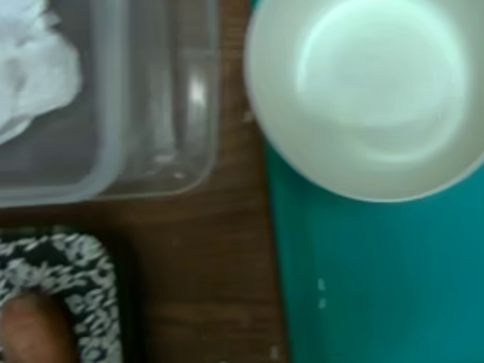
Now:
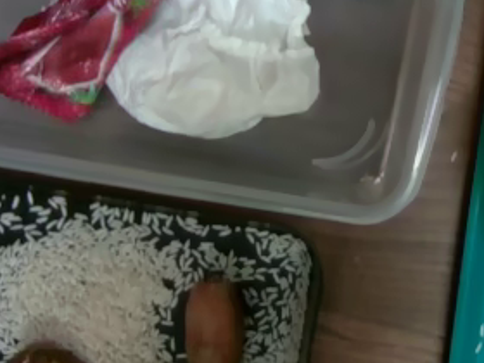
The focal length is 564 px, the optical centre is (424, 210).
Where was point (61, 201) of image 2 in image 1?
out of view
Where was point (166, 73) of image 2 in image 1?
out of view
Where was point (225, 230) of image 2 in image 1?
[31, 243]
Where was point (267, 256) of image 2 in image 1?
[81, 260]
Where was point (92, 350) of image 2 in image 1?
out of view
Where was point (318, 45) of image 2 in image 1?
[74, 32]
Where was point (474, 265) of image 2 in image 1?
[294, 221]
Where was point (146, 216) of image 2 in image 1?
out of view
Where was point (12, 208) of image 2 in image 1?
out of view
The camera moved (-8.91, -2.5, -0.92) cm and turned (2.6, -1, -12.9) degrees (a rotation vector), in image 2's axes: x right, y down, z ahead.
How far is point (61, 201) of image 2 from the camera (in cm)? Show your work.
Match in image 1: out of view, so can't triangulate
Depth by eye ≈ 28.4 cm
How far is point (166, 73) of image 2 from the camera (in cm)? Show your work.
Match in image 1: out of view, so can't triangulate
Depth by eye ≈ 26.2 cm
